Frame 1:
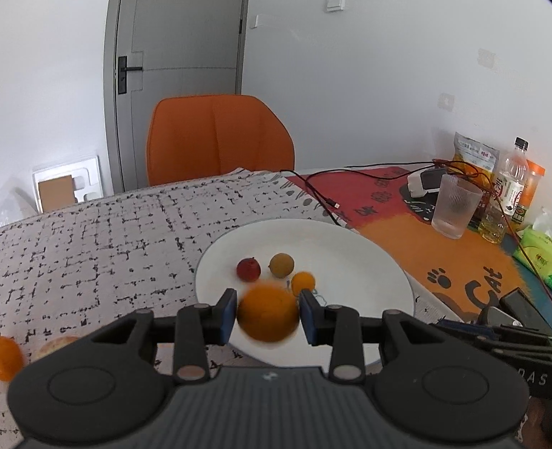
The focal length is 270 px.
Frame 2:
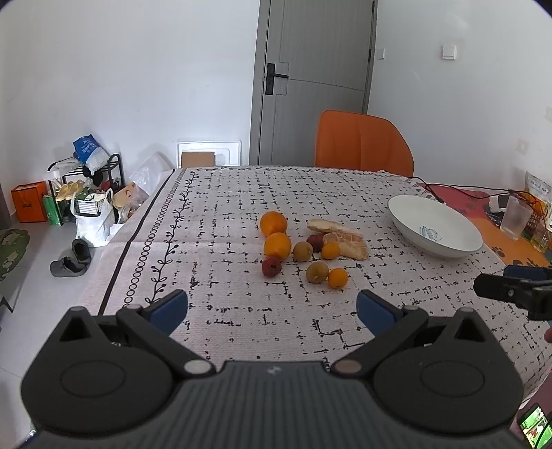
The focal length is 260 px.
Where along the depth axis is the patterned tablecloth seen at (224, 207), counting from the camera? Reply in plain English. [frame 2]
454 millimetres or so.
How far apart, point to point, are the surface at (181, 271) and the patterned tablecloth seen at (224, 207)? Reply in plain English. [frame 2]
About 180 millimetres.
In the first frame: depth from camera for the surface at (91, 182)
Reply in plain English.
About 1328 millimetres.
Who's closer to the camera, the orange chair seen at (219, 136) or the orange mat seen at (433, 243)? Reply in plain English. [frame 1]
That's the orange mat.
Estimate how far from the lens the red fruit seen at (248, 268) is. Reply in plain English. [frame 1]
It's 259 millimetres away.
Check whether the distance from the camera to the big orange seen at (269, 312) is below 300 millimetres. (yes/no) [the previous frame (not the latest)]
yes
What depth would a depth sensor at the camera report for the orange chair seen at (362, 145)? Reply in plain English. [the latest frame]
Somewhere near 972 millimetres.
